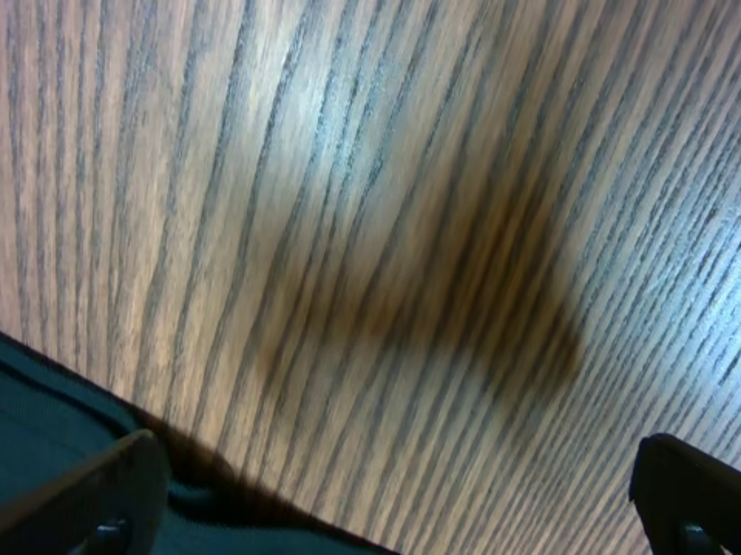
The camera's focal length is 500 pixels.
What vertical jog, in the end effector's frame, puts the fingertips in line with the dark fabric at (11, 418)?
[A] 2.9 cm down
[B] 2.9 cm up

[A] 2.9 cm down

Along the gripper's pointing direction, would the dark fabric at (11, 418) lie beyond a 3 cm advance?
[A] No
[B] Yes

[B] Yes

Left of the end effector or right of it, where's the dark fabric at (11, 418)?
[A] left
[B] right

[A] left

